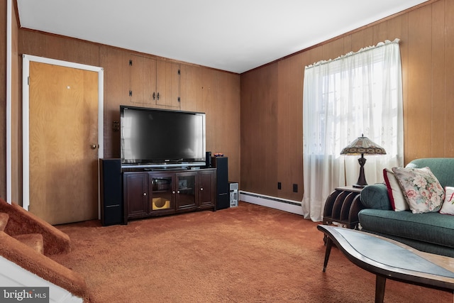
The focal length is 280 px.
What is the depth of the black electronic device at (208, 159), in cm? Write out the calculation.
Opposite edges: (208, 151), (208, 167)
Actual span ≈ 26.8 cm
Apparent span = 167 - 151 = 16 px
Distance = focal length · actual span / apparent span = 280 · 26.8 / 16 = 469.0 cm
